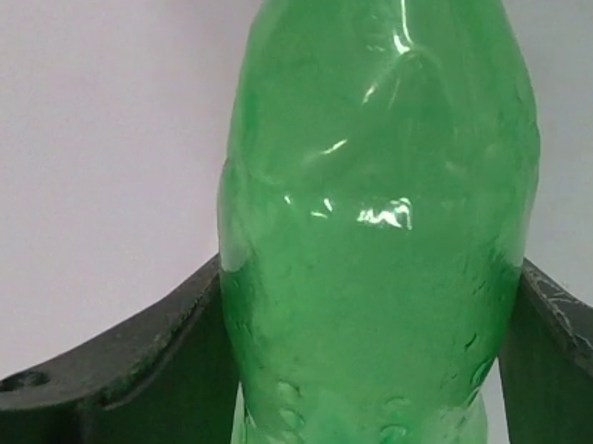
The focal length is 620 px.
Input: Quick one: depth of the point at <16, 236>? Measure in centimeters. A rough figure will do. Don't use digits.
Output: sixty-nine centimetres
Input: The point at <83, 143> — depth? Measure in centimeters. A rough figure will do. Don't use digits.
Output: sixty-seven centimetres
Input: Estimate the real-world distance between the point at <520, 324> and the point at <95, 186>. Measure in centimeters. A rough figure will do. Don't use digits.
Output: sixty-four centimetres
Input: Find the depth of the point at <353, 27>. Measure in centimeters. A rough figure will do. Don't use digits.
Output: eight centimetres
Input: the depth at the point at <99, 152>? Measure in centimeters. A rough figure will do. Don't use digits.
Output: sixty-eight centimetres
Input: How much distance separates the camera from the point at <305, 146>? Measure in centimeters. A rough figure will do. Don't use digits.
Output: nine centimetres
